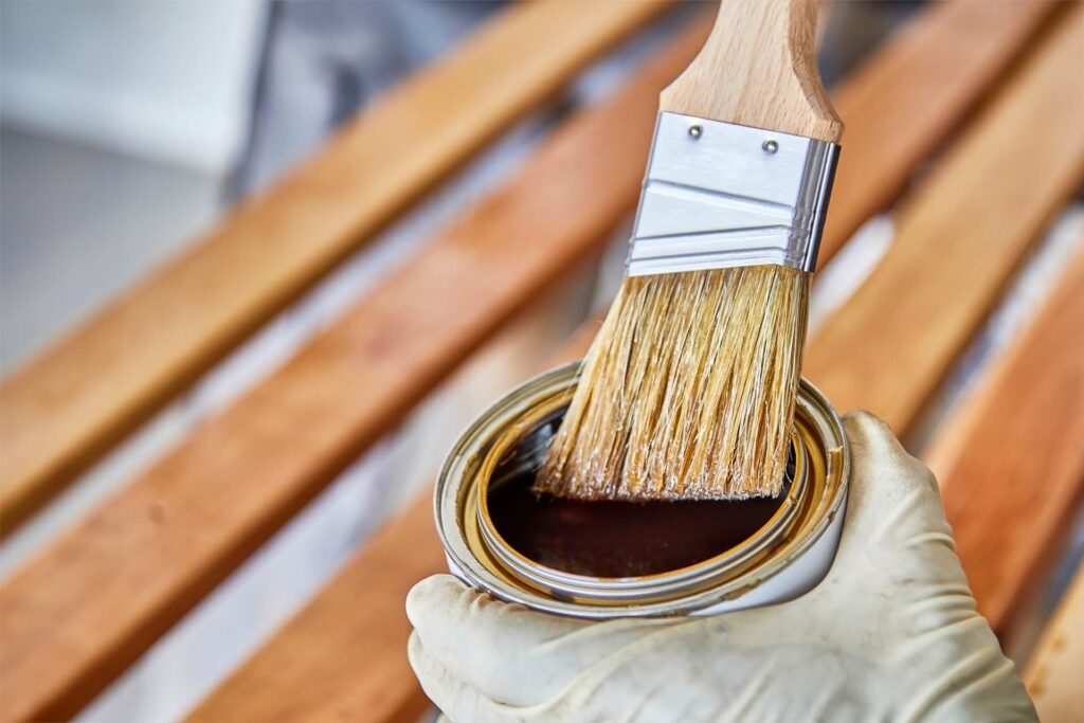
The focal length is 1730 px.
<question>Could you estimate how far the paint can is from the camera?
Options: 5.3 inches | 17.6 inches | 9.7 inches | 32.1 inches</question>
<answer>17.6 inches</answer>
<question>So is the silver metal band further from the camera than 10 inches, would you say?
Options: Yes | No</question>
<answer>Yes</answer>
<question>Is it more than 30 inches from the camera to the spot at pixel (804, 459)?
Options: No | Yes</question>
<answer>No</answer>
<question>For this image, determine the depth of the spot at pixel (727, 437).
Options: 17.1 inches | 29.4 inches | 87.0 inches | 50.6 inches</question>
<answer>17.1 inches</answer>
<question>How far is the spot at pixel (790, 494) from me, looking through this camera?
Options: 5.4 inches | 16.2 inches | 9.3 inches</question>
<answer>16.2 inches</answer>
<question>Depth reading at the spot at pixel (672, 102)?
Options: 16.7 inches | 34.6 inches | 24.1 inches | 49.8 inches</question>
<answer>16.7 inches</answer>
